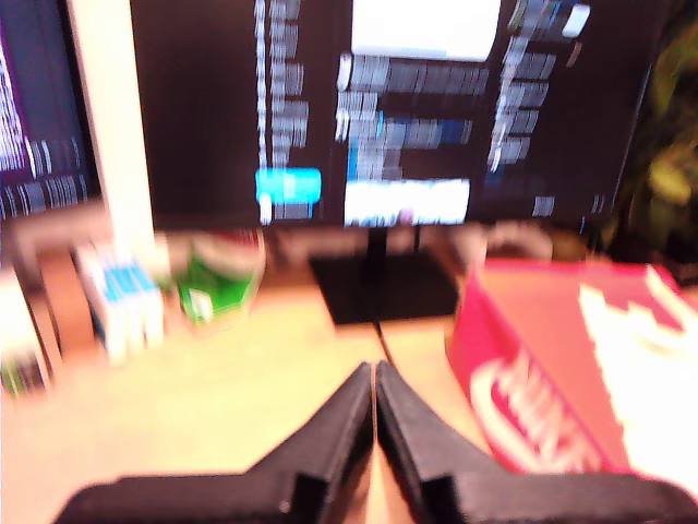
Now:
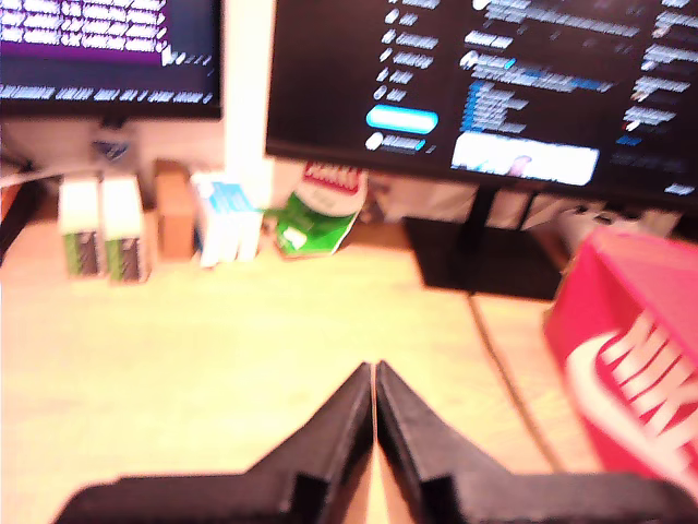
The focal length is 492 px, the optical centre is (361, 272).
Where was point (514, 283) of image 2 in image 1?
[418, 307]
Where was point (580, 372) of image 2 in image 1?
[480, 399]
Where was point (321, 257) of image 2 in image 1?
[232, 319]
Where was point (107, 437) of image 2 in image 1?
out of view
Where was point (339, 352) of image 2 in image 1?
[263, 422]
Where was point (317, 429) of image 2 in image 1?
on the gripper
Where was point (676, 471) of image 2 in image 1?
hidden
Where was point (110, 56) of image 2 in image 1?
out of view
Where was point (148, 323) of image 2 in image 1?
[60, 437]
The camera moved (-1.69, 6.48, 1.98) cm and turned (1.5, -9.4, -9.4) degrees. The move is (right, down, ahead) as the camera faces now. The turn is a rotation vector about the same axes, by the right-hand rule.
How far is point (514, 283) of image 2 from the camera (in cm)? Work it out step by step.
Same point in image 1: (418, 307)
Lens distortion: small
With the camera's turn undone = (418, 307) rotated by (-1.5, 9.4, 9.4) degrees = (494, 337)
Parallax in y = 337 - 283 = 54 px
Pixels from centre = 337 - 272 = 65 px
Depth = (focal length × move down - pixels from centre × move ahead) / parallax = (492 × 6.48 - 65 × 1.98) / 54 = (3188.16 - 128.7) / 54 = 3059.46 / 54 = 56.7 cm
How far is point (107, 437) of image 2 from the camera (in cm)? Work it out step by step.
Same point in image 1: out of view, so can't triangulate
Depth ≈ 31.1 cm
